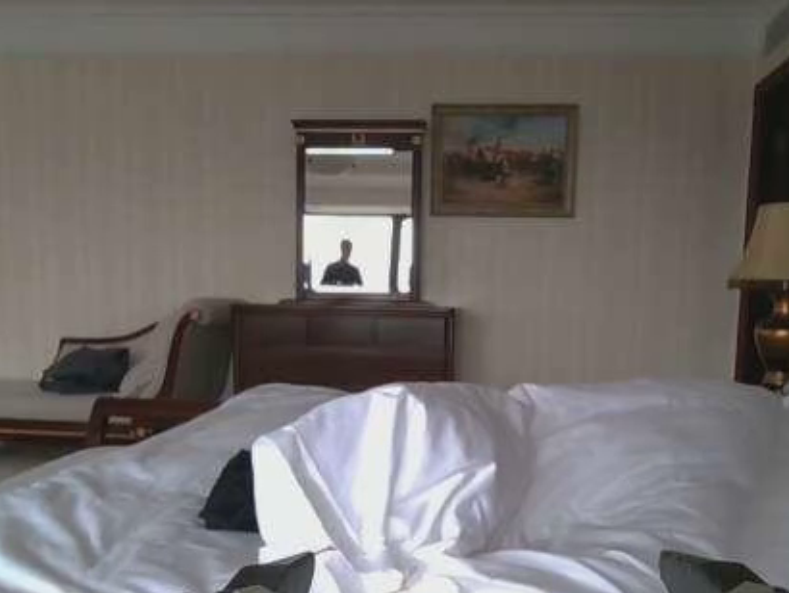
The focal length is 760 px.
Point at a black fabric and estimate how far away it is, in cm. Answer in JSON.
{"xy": [87, 368], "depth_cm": 395.8}
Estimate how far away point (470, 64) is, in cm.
417.8
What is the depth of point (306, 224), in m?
4.299
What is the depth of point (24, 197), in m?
4.432
